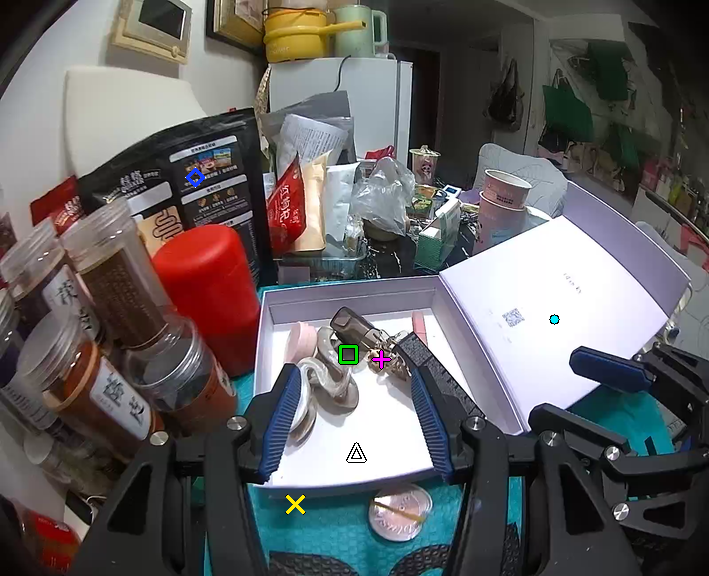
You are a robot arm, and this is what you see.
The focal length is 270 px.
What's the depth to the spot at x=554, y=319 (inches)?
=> About 8.7 inches.
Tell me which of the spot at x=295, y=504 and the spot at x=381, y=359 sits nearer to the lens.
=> The spot at x=295, y=504.
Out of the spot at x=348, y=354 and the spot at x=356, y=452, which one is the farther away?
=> The spot at x=348, y=354.
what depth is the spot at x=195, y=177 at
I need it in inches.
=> About 10.0 inches.
